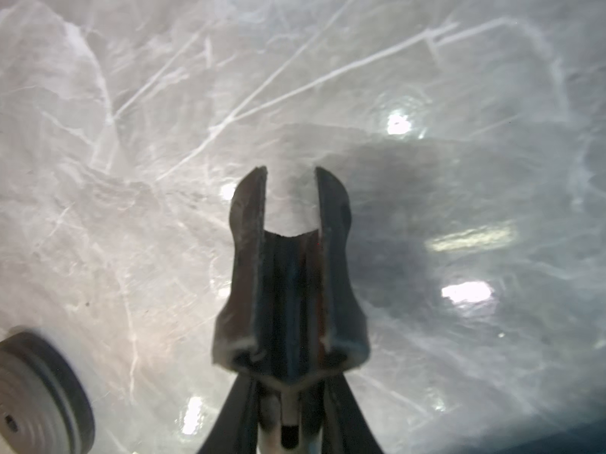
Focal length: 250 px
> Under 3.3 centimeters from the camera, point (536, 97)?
No
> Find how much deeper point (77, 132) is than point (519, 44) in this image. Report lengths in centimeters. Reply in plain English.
Point (77, 132) is 5.9 centimeters farther back.
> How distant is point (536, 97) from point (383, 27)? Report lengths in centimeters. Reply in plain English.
Roughly 5.3 centimeters in a straight line.
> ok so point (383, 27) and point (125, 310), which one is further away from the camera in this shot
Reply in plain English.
Point (125, 310), I'd say.
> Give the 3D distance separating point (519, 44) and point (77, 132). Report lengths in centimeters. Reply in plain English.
Best guess: 20.6 centimeters.
